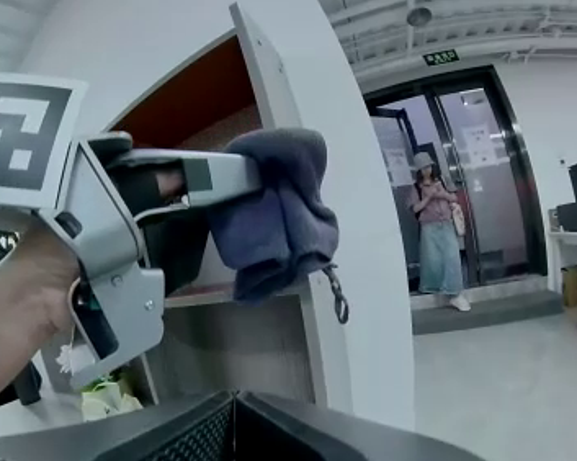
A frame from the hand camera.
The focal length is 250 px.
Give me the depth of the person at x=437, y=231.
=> 260.2 centimetres
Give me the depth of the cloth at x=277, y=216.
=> 18.7 centimetres
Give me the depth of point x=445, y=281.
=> 253.5 centimetres
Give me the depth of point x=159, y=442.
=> 4.9 centimetres
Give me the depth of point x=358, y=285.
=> 31.9 centimetres
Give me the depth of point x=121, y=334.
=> 10.0 centimetres
